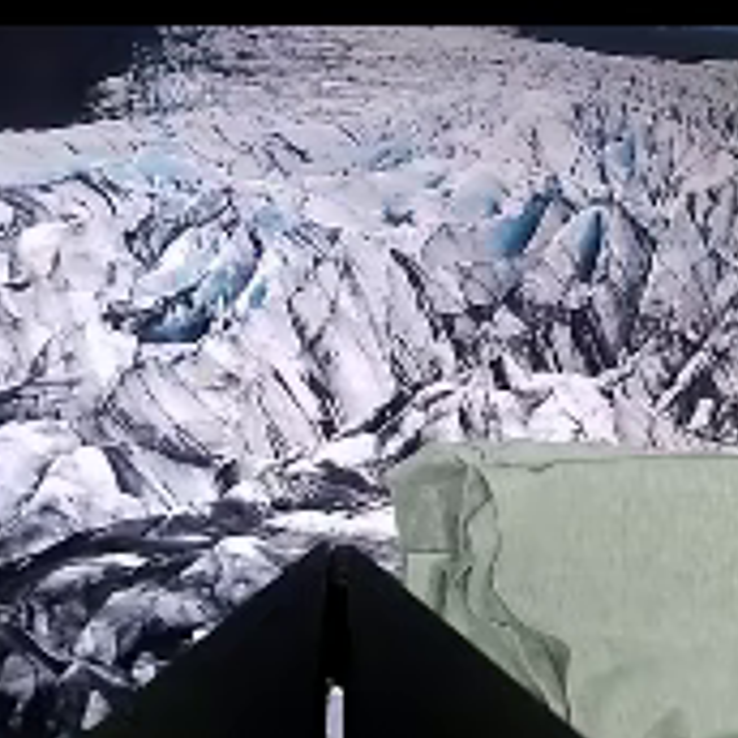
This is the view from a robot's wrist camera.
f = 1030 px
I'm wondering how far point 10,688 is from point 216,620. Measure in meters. roughly 0.109 meters
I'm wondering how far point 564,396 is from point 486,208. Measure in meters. roughly 0.130 meters
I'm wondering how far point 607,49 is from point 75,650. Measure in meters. roughly 0.526 meters
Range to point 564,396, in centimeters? roughly 63.1 centimeters
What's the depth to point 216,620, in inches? roughly 21.2 inches
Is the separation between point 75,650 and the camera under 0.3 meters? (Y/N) N
